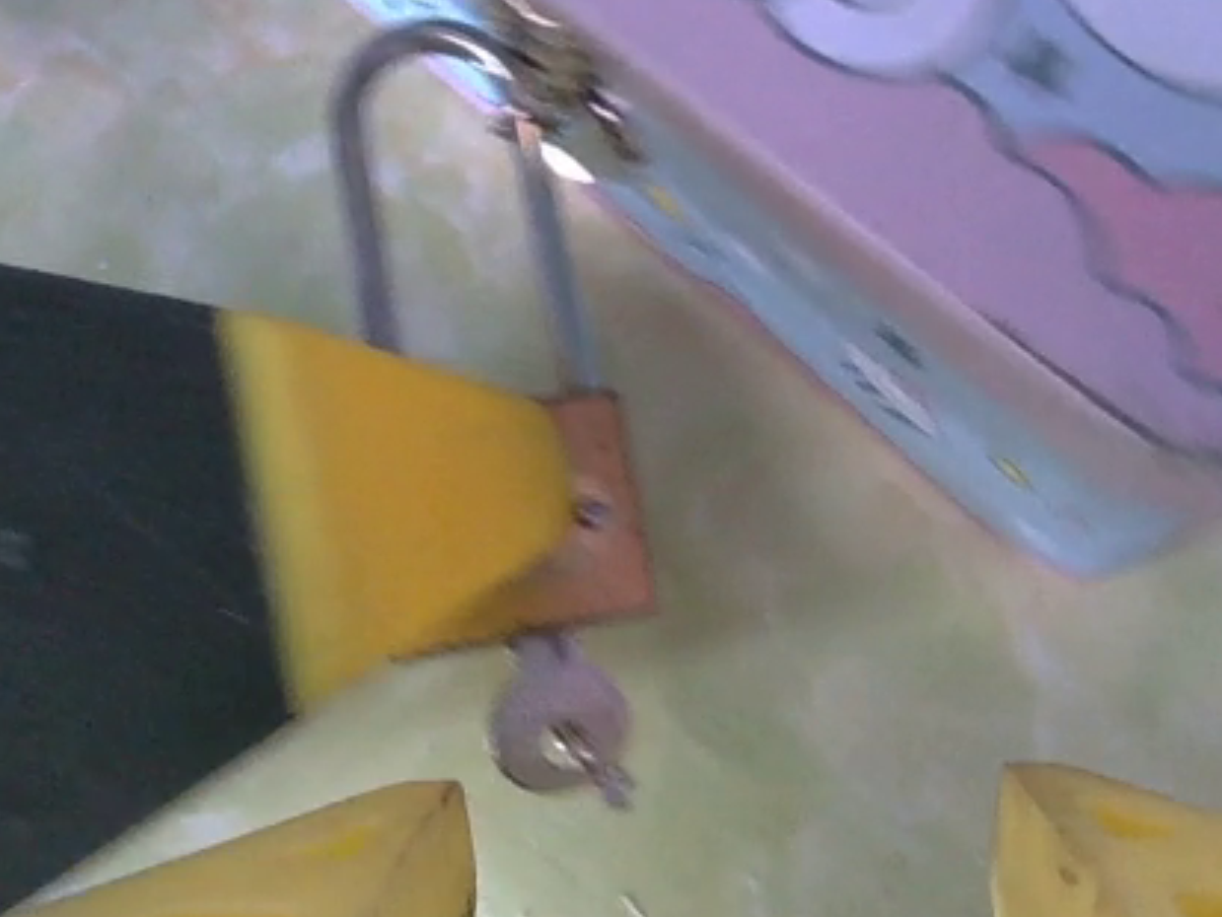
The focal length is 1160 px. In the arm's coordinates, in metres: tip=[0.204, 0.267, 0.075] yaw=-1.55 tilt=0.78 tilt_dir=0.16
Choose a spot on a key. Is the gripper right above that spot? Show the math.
Key: at (557, 723)
Going straight down, the gripper lands at: (798, 811)
Offset right in the picture ≈ -0.025 m
Offset up in the picture ≈ 0.012 m
Picture right, in the arm's axes = (cos(yaw), sin(yaw)) = (cos(-1.55), sin(-1.55)) = (0.021, -1.000)
Picture up, in the arm's axes = (-sin(yaw), cos(yaw)) = (1.000, 0.021)
Move = offset right × picture right + offset up × picture up = -0.025 × (0.021, -1.000) + 0.012 × (1.000, 0.021) = (0.011, 0.025) m
Target = tip + move = (0.204, 0.267) + (0.011, 0.025) = (0.215, 0.292) m
Length of the move = √(0.011² + 0.025²) = 0.027 m
Lined up (within 0.02 m)? 0.027 ≥ 0.02, so no
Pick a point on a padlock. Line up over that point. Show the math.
Padlock: at (602, 525)
Going straight down, the gripper lands at: (798, 811)
Offset right in the picture ≈ -0.017 m
Offset up in the picture ≈ 0.032 m
Picture right, in the arm's axes = (cos(yaw), sin(yaw)) = (cos(-1.55), sin(-1.55)) = (0.021, -1.000)
Picture up, in the arm's axes = (-sin(yaw), cos(yaw)) = (1.000, 0.021)
Move = offset right × picture right + offset up × picture up = -0.017 × (0.021, -1.000) + 0.032 × (1.000, 0.021) = (0.032, 0.018) m
Target = tip + move = (0.204, 0.267) + (0.032, 0.018) = (0.236, 0.285) m
Length of the move = √(0.032² + 0.018²) = 0.037 m
Lined up before moving (within 0.02 m)? 0.037 ≥ 0.02, so no
